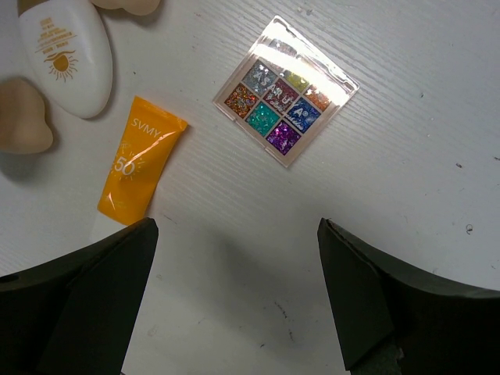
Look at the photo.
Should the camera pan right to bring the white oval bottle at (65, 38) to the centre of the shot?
No
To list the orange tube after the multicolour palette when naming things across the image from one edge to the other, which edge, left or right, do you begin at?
Right
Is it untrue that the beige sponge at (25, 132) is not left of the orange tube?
Yes
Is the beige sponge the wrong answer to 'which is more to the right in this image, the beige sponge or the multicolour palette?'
Yes
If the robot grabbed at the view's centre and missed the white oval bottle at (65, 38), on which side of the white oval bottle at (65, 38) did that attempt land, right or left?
Right
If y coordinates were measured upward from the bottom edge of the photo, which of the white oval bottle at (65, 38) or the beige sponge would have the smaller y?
The beige sponge
